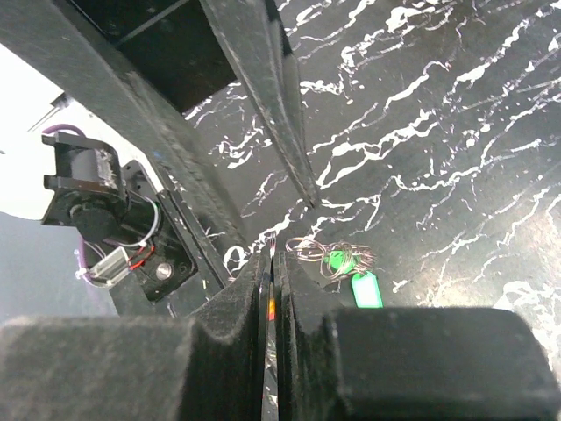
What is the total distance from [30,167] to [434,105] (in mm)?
394

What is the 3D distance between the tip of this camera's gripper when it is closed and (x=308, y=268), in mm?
214

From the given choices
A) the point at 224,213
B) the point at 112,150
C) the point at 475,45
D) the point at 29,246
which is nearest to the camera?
the point at 224,213

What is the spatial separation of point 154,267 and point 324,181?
223 mm

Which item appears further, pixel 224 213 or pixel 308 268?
pixel 308 268

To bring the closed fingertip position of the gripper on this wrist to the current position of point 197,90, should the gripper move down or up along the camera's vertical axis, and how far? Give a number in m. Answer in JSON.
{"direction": "up", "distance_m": 0.074}

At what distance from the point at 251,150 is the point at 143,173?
0.157 metres

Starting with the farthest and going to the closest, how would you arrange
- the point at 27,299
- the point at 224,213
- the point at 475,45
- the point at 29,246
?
the point at 29,246 > the point at 27,299 > the point at 475,45 > the point at 224,213

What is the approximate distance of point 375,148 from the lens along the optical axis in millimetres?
378

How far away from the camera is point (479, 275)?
0.306m

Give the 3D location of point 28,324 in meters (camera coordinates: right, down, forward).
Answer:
(-0.025, 0.011, 0.033)

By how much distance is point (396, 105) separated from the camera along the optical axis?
0.387 meters

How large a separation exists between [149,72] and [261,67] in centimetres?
5.4

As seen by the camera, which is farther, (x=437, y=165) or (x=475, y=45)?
(x=475, y=45)

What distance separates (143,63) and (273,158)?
28.5 centimetres

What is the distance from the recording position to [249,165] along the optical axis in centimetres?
42.1

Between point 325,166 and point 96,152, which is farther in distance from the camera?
point 325,166

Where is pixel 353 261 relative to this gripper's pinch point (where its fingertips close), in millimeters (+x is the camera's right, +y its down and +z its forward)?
(80, 31, 195)

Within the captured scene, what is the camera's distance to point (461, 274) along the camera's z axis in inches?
12.24

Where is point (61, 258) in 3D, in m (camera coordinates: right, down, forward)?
(-0.301, 0.061, 0.469)

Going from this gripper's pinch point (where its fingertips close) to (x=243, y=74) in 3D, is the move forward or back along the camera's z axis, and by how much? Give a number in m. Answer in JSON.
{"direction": "back", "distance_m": 0.038}

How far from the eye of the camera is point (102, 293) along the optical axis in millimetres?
426

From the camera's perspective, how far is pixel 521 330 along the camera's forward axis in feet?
0.107

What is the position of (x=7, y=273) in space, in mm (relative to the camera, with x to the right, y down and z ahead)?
(-396, 86, 494)

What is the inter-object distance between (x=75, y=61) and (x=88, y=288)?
408mm

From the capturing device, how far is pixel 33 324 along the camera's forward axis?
1.31 inches

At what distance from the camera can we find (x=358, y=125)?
1.290 feet
